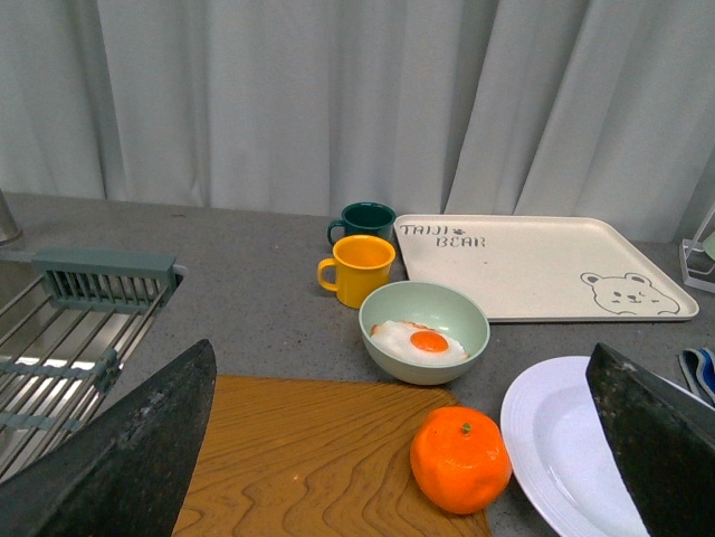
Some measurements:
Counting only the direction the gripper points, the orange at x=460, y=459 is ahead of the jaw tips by 13.0 cm.
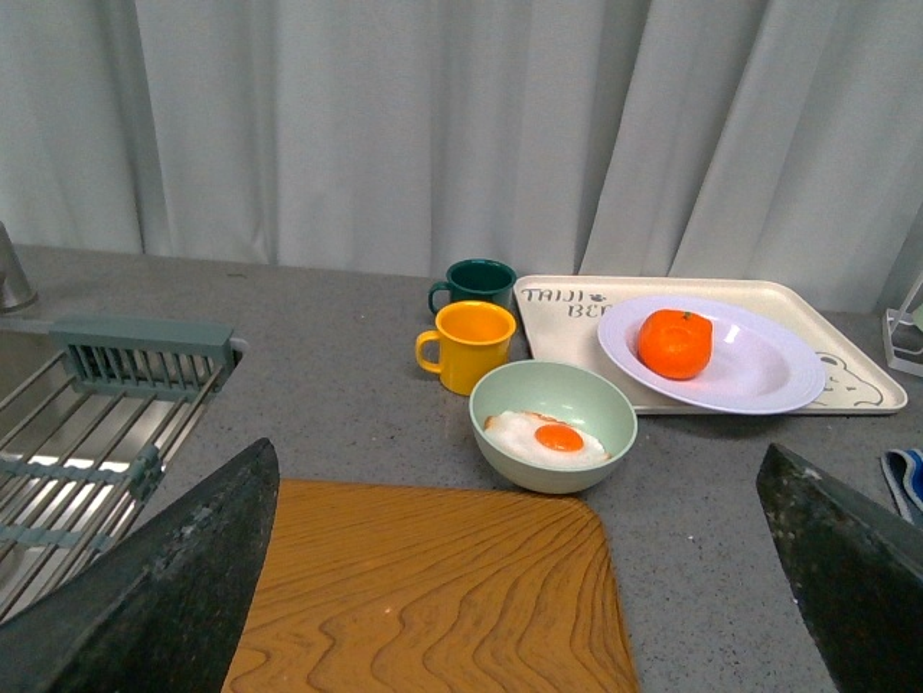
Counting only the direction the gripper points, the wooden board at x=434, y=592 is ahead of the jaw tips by 16.5 cm.
